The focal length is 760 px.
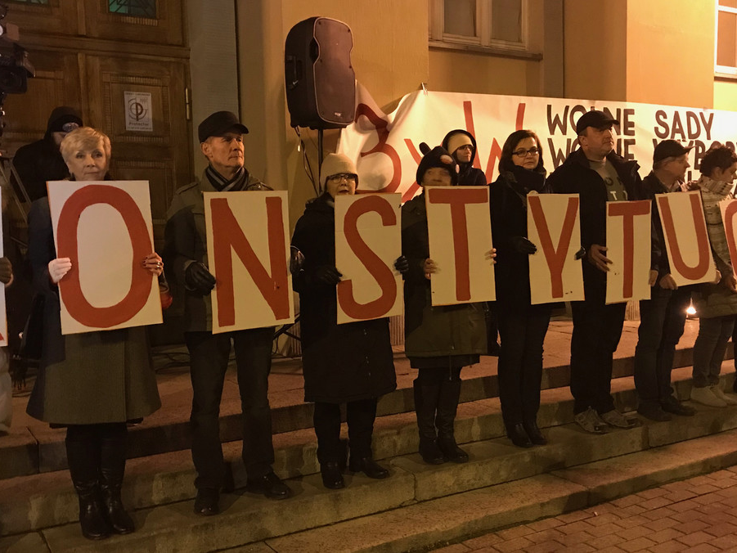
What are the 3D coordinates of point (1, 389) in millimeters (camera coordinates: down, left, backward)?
(465, 1506, -3152)

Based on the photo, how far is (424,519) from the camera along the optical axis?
3.93 metres

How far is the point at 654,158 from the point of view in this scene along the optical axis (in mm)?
5248

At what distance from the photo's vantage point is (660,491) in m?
4.59

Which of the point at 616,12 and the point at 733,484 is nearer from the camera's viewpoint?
the point at 733,484

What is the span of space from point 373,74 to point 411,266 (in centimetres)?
320

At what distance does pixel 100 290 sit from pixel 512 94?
6752mm

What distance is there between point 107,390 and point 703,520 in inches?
124

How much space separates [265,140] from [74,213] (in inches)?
137

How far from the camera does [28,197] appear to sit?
515 centimetres

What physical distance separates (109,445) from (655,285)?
358 centimetres

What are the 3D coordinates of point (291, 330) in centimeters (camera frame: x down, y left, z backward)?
(45, 64, -640)

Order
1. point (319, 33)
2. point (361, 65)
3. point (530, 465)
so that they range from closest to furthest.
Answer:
point (530, 465) < point (319, 33) < point (361, 65)

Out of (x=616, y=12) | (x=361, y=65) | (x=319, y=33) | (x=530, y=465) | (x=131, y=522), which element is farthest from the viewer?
(x=616, y=12)

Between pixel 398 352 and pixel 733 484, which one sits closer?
pixel 733 484

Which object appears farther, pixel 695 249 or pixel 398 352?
pixel 398 352

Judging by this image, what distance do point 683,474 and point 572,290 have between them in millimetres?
1393

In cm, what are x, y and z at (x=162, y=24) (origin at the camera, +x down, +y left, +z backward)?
(-219, 179, -667)

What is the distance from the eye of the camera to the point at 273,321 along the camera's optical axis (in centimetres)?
369

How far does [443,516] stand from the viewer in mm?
3972

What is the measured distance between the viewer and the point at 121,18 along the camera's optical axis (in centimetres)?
647

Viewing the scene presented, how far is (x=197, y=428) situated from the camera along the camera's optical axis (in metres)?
3.60

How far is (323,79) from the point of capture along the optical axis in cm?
580
